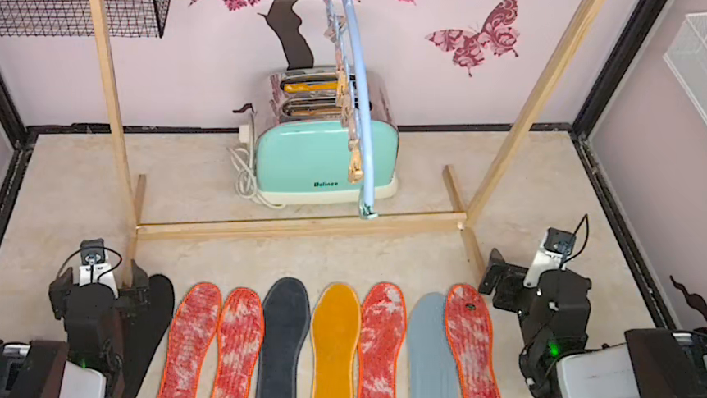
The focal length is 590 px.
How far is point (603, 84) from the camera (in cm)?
116.6
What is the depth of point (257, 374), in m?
0.905
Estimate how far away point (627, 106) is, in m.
1.160
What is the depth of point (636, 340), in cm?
52.5
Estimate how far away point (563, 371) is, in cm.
69.0
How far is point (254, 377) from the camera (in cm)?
90.3
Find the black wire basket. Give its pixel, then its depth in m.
(14, 2), 1.076 m
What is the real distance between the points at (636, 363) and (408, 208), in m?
0.604
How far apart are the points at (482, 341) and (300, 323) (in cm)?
28.6
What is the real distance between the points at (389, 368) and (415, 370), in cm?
3.9
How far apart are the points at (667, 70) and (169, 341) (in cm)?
89.4
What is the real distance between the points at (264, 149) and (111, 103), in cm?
29.6
